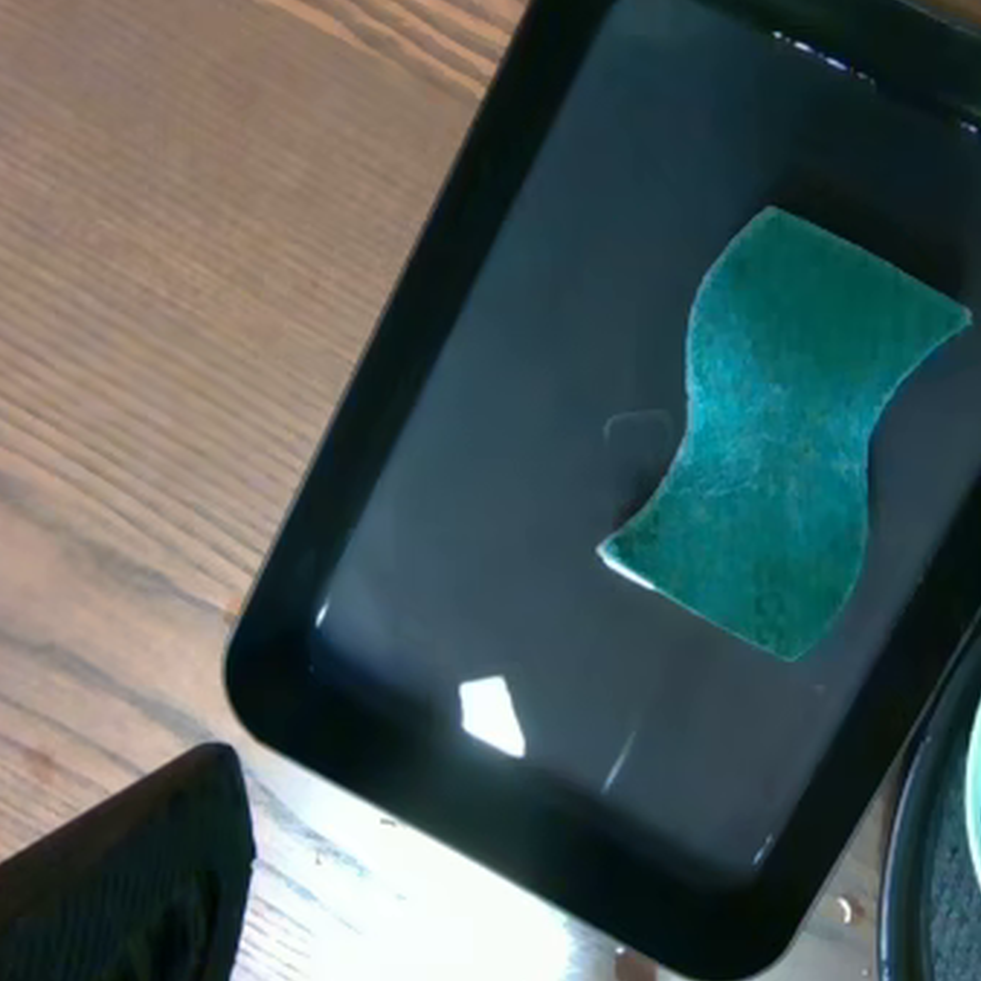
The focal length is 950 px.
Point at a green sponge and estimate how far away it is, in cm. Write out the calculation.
Pixel: (817, 323)
Endpoints: (698, 614), (858, 250)
Size in pixels = √((858 - 698)² + (614 - 250)²) = 398 px
Real size ≈ 11.3 cm
Depth = focal length · real size / size in pixels = 950 · 11.3 / 398 = 27.0 cm
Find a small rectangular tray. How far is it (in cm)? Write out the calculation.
Pixel: (724, 85)
Endpoints: (490, 862), (915, 11)
Size in pixels = √((915 - 490)² + (862 - 11)²) = 951 px
Real size ≈ 27.5 cm
Depth = focal length · real size / size in pixels = 950 · 27.5 / 951 = 27.5 cm
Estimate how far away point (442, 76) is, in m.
0.30
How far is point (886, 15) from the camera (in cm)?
25.8
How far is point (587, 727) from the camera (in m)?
0.31
